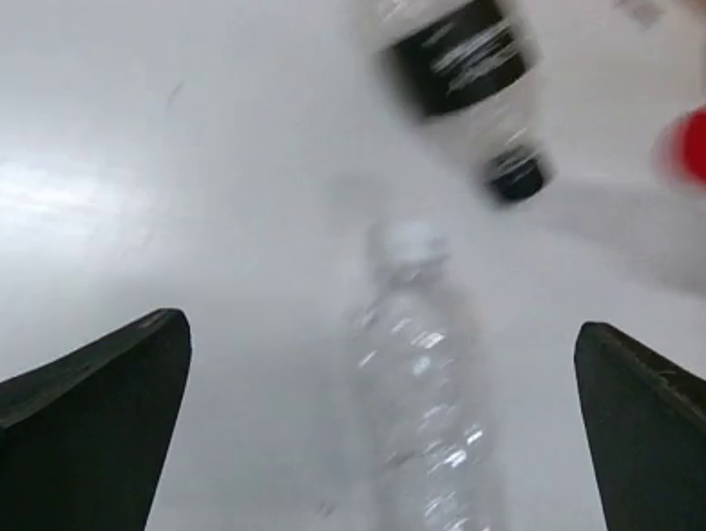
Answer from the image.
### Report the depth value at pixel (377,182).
36 centimeters

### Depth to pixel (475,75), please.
32 centimeters

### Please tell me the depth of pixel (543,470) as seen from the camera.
39 centimeters

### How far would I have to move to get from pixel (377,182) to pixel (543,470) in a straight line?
18 centimeters

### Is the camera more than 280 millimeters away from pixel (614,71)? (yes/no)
yes

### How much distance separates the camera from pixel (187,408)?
33 centimeters

